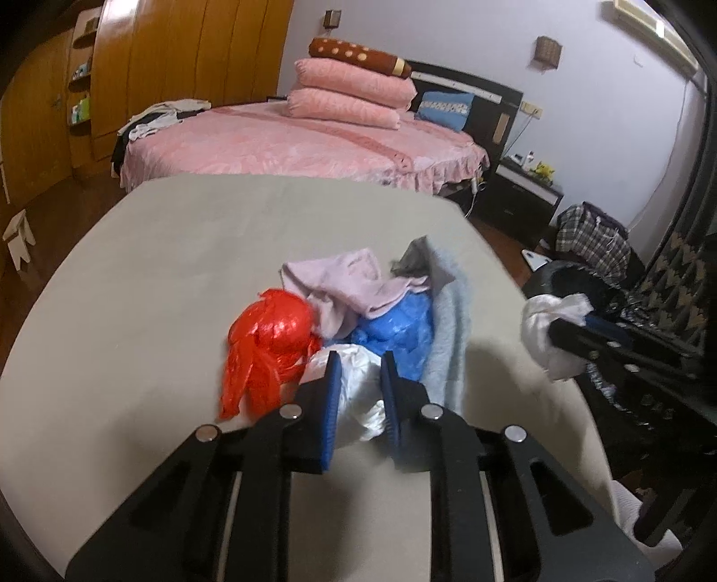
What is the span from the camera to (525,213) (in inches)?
60.64

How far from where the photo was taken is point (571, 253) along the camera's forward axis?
1.508 metres

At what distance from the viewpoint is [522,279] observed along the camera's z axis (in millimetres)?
1316

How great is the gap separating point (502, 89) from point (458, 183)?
1063 millimetres

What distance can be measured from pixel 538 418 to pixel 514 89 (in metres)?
2.259

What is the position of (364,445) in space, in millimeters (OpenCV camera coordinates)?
(3, 88, 144)

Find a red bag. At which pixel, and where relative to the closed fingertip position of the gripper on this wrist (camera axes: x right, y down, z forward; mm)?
(268, 340), offset (-52, -9, 17)

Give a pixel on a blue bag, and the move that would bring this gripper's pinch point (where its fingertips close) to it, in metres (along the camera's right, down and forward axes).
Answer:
[399, 331], offset (0.025, -0.011, 0.044)

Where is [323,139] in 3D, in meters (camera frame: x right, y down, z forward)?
(-0.131, -0.553, 0.865)

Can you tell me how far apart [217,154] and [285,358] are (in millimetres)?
682

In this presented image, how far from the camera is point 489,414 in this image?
0.170 m

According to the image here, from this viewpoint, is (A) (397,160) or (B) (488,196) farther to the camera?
(B) (488,196)

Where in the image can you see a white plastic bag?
(358, 389)

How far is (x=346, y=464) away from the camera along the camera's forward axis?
13.3cm

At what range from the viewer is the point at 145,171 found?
26.68 inches

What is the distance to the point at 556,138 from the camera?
4.596 ft

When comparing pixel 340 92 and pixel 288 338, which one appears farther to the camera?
pixel 340 92

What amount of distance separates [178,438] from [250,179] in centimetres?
38.4

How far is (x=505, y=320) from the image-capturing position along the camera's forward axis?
0.822ft

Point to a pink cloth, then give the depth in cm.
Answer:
(349,282), 20.6 cm

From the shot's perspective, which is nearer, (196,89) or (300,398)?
(300,398)
